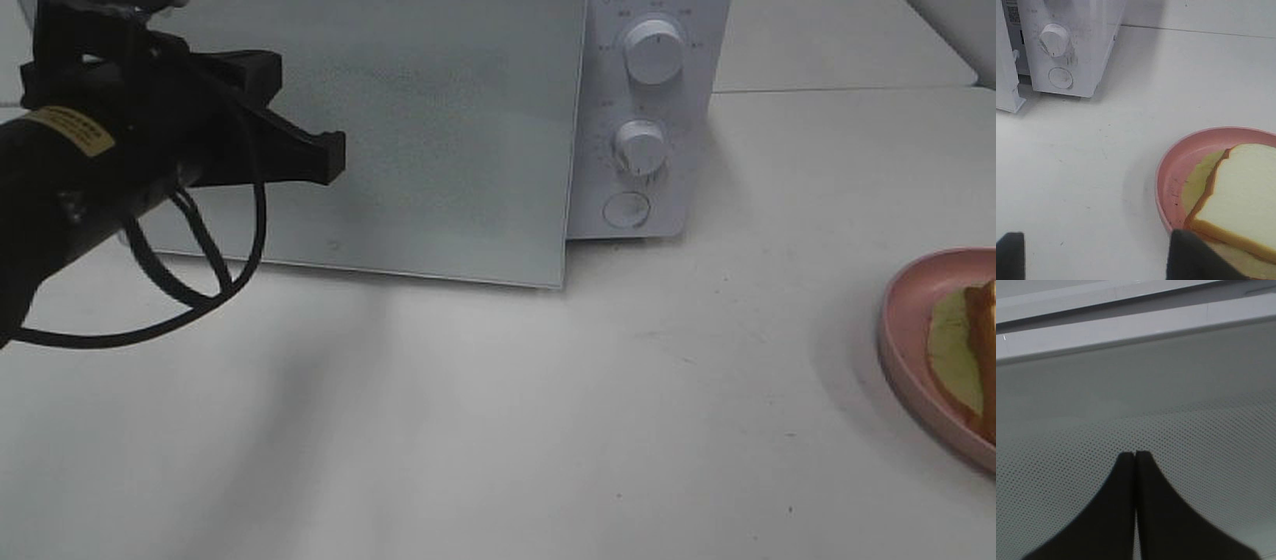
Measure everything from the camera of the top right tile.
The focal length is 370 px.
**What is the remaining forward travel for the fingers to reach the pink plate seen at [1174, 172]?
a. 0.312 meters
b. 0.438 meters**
a

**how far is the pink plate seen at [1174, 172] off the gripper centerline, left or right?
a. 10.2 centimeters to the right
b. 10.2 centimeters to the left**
a

